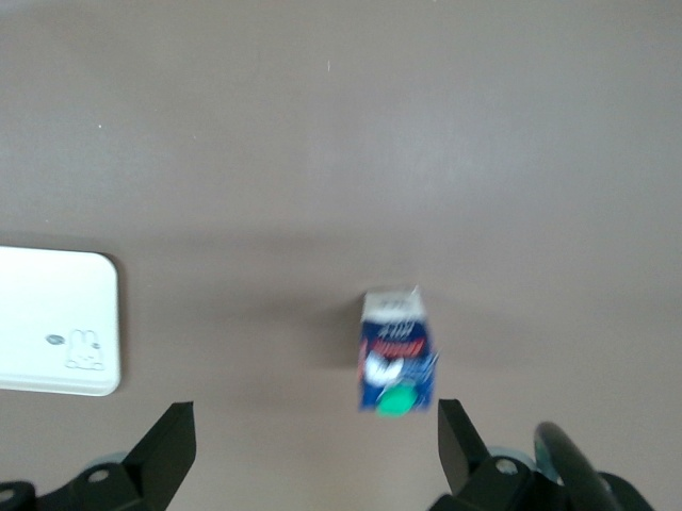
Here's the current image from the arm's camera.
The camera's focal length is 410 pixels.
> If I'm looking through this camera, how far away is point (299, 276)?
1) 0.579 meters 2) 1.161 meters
1
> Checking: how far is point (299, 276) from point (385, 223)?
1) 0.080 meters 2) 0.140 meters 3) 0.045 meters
2
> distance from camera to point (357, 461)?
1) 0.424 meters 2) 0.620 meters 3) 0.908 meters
2
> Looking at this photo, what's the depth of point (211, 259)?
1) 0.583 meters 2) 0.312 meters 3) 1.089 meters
1
